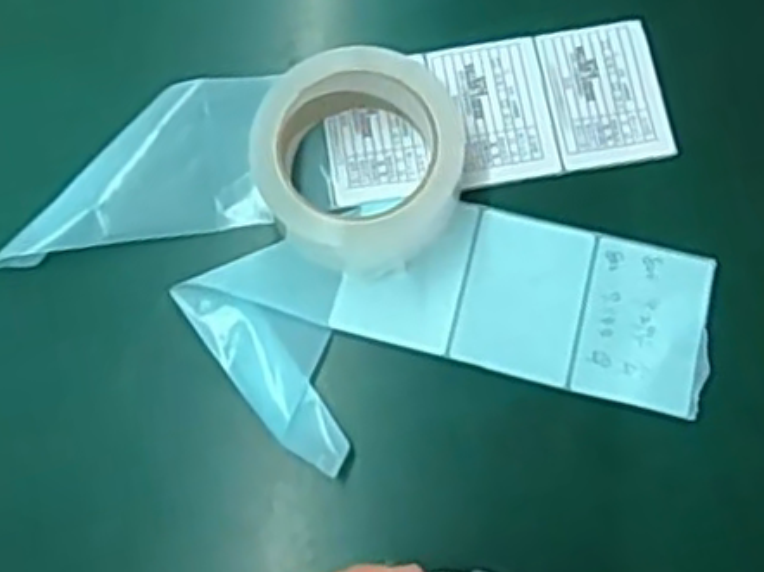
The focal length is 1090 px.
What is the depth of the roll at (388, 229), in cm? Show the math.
Opposite edges: (356, 46), (356, 273)
Actual span ~ 11.5 cm
Apparent span = 273 - 46 = 227 px
Depth = focal length * actual span / apparent span = 1090 * 11.5 / 227 = 55.2 cm
